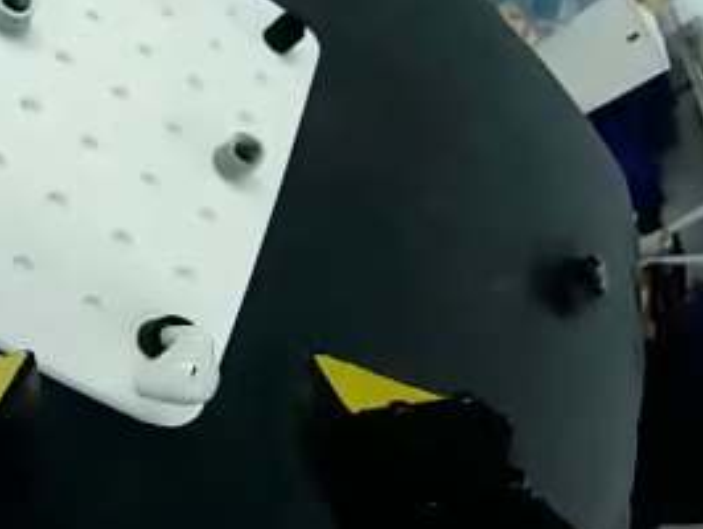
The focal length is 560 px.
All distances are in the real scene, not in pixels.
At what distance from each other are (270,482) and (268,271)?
68 millimetres

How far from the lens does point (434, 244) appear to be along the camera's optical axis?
24.5 centimetres

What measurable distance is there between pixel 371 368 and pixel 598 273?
0.207 meters

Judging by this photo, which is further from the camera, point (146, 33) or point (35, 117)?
point (146, 33)

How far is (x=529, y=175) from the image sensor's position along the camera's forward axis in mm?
335

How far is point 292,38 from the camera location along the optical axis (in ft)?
0.629

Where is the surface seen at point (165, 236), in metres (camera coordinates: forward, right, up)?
(0.147, -0.051, 0.007)

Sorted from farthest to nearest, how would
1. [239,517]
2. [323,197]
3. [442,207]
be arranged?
[442,207] > [323,197] > [239,517]

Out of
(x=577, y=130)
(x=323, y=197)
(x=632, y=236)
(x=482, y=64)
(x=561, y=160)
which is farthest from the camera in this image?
(x=632, y=236)

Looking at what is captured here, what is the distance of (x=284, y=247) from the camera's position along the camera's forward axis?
0.607 feet

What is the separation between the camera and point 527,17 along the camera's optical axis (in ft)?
7.029

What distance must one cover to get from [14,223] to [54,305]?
2.3cm

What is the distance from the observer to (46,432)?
0.120 metres

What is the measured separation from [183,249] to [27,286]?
0.149 feet

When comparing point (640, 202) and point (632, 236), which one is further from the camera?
point (640, 202)

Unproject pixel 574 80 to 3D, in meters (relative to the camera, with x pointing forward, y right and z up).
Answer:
(2.483, 1.139, 0.803)

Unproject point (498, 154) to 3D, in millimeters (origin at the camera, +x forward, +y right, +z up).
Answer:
(312, 87, 58)

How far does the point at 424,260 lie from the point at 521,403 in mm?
100

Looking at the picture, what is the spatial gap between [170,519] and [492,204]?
0.718 feet

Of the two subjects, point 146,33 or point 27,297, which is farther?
point 146,33

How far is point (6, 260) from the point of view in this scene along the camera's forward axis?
0.377ft

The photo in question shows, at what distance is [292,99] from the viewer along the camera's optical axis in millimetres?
194

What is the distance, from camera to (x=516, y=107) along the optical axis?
1.157ft
